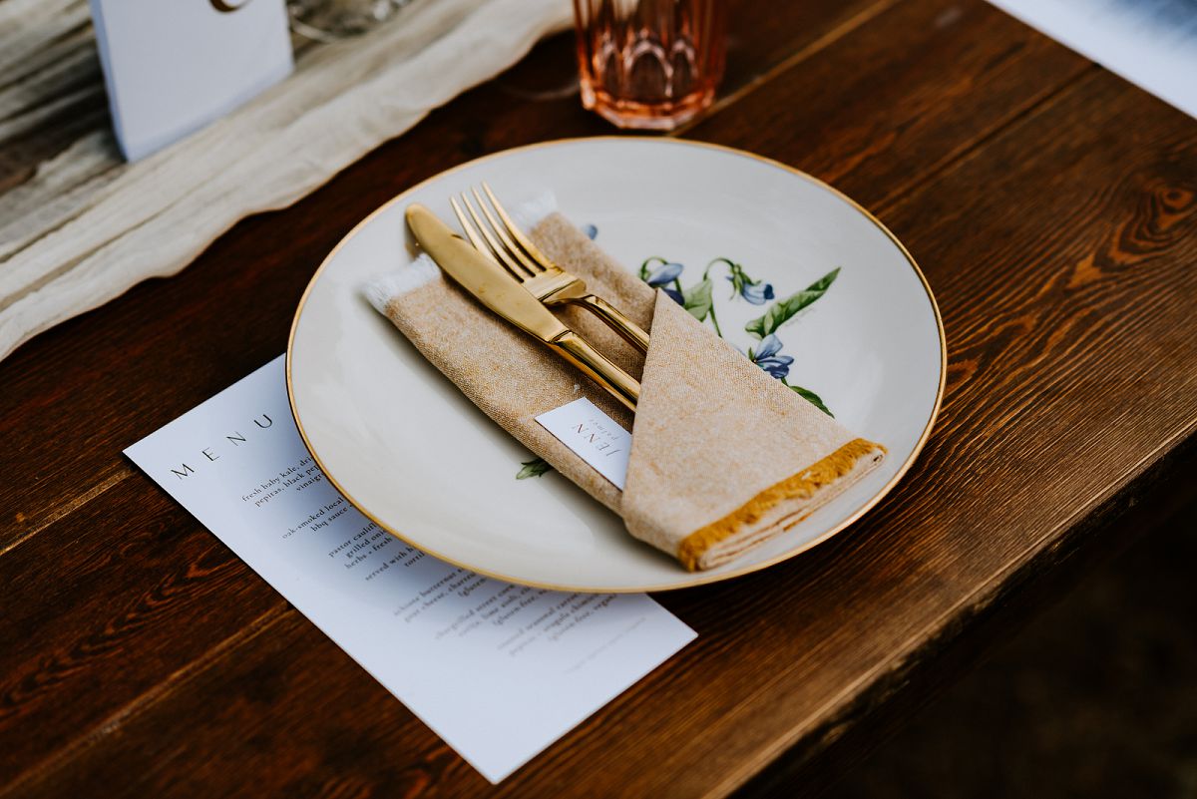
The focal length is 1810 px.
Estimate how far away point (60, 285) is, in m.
0.797
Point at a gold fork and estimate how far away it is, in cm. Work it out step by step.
Position in the image: (535, 265)
Opposite edges: (449, 199), (647, 349)
Size in pixels = sqrt((647 - 449)**2 + (349 - 199)**2) = 248 px
Actual size ~ 10.5 cm
Distance from the camera = focal length * actual size / size in pixels = 1810 * 10.5 / 248 = 76.6 cm
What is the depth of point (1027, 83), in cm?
89.6
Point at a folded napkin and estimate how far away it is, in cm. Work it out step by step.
Position in the image: (671, 418)
Opposite edges: (377, 277), (826, 500)
Size in pixels = sqrt((826 - 377)**2 + (500 - 277)**2) = 501 px
Actual size ~ 19.1 cm
Distance from the camera = focal length * actual size / size in pixels = 1810 * 19.1 / 501 = 69.0 cm
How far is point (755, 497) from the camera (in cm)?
65.6
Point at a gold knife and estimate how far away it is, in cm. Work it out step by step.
Position in the image: (516, 301)
Opposite edges: (408, 215), (635, 400)
Size in pixels = sqrt((635 - 408)**2 + (400 - 215)**2) = 293 px
Actual size ~ 12.0 cm
Distance from the camera = focal length * actual size / size in pixels = 1810 * 12.0 / 293 = 74.1 cm
